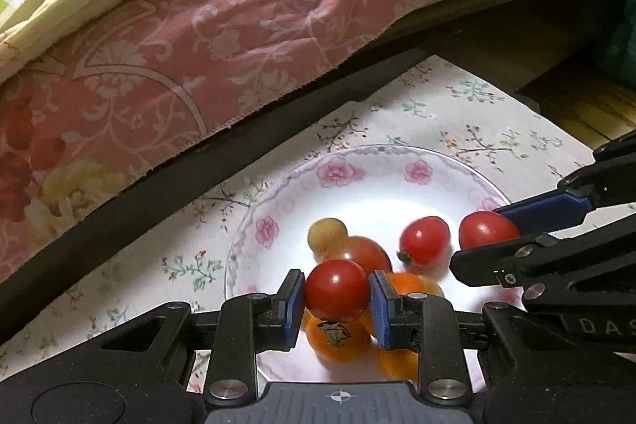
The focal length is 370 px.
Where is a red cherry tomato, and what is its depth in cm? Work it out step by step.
Pixel: (336, 287)
Opposite edges: (336, 259), (336, 322)
Apparent span = 322 - 259 = 63 px
True span: about 2.4 cm
Depth = focal length * true span / apparent span = 370 * 2.4 / 63 = 14.1 cm
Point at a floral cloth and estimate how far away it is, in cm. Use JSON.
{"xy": [438, 105], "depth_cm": 32.5}
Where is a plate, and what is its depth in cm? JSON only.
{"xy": [378, 188], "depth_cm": 26.0}
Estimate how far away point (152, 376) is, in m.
0.060
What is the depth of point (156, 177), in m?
0.249
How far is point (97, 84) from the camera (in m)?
0.200
